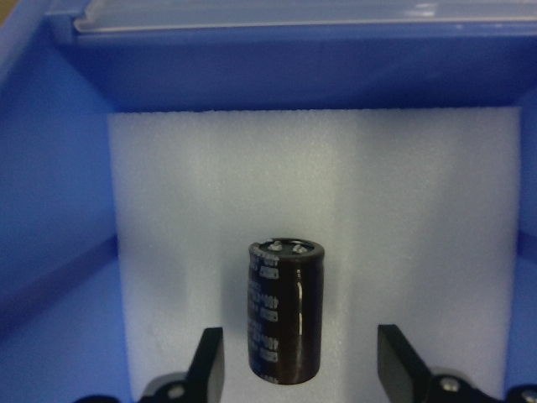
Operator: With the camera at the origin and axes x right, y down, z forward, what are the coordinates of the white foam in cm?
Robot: [6.3, -0.3, 18.4]
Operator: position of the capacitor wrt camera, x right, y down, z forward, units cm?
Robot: [0.5, 3.0, 15.2]
